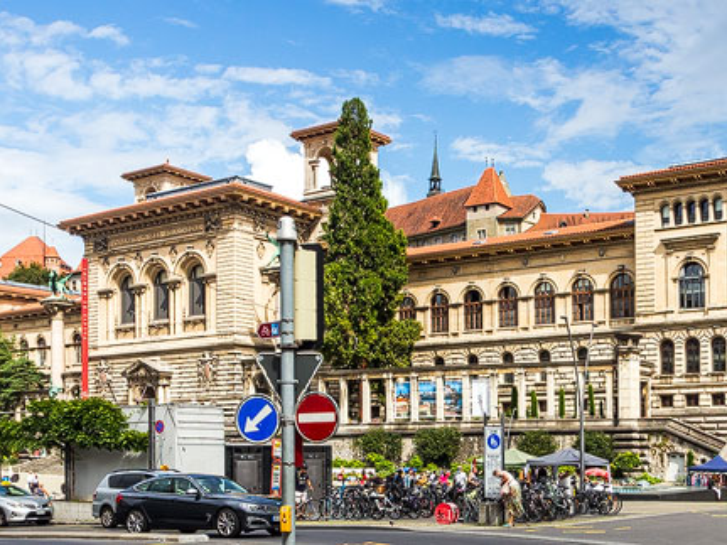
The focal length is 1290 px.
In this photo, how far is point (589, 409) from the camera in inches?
2134

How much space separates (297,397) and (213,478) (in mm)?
16917

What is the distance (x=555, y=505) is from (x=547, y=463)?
33.9 feet

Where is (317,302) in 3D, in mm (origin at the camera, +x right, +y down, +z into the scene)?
(-413, 280, 12020)

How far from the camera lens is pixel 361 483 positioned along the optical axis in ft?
132

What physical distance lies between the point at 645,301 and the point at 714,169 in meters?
7.42

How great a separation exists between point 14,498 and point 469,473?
16086mm

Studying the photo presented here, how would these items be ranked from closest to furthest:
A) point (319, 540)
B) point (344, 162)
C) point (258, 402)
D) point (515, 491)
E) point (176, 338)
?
point (258, 402), point (319, 540), point (515, 491), point (344, 162), point (176, 338)

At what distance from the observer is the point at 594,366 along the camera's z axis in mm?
53165

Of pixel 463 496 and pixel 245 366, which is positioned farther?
pixel 245 366

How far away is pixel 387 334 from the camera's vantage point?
59.9 m

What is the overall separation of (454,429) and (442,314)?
16267 mm

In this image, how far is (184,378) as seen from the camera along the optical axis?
69.7m

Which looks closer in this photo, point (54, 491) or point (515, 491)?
point (515, 491)

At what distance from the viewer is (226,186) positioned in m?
67.3

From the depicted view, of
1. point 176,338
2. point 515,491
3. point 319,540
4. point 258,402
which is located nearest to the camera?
point 258,402

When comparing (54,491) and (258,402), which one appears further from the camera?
(54,491)

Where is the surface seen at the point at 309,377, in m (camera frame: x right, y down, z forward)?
(-0.48, 0.94, 11.75)

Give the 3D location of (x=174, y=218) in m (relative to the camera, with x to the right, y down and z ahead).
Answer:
(-10.06, -2.90, 70.98)

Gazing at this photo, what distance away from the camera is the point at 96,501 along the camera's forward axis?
1271 inches

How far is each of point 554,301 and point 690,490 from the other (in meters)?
22.9

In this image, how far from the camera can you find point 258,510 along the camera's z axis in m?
26.8

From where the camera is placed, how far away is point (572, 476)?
46.7 m
